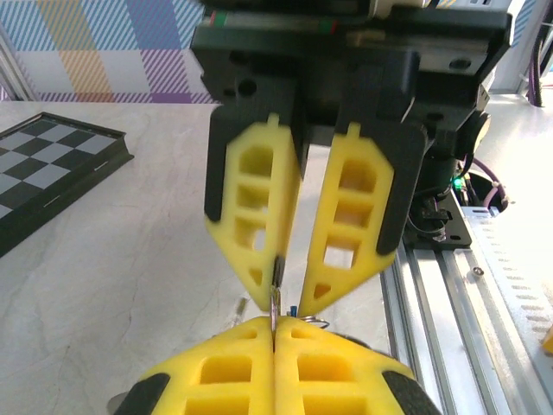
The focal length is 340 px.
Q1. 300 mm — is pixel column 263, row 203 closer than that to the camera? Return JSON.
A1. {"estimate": true}

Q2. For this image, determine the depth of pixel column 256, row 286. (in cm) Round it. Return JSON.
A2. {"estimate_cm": 11}

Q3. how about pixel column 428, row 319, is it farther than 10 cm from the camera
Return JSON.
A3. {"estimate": true}

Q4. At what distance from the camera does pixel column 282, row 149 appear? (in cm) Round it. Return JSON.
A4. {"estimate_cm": 10}

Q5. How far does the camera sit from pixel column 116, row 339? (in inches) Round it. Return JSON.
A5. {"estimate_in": 12}

